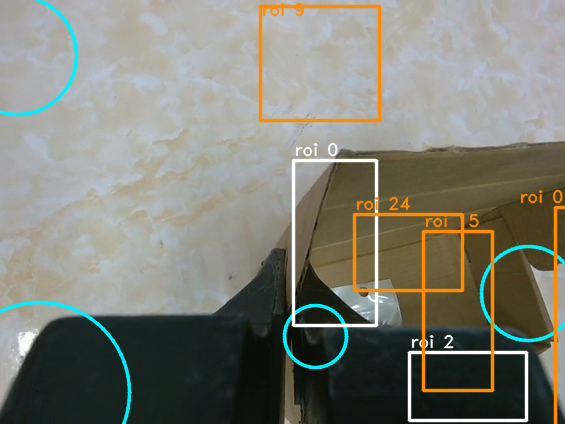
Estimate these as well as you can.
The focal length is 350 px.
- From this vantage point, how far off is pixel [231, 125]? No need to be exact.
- 28 cm
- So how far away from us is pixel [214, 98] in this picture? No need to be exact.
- 28 cm
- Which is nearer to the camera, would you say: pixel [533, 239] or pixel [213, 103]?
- Pixel [533, 239]
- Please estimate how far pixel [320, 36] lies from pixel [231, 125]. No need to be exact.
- 13 cm
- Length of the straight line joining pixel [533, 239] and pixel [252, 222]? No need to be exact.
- 19 cm
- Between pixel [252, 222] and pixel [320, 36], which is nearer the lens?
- Pixel [252, 222]
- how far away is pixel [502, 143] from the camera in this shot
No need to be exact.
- 33 cm
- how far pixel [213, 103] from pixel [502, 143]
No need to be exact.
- 27 cm
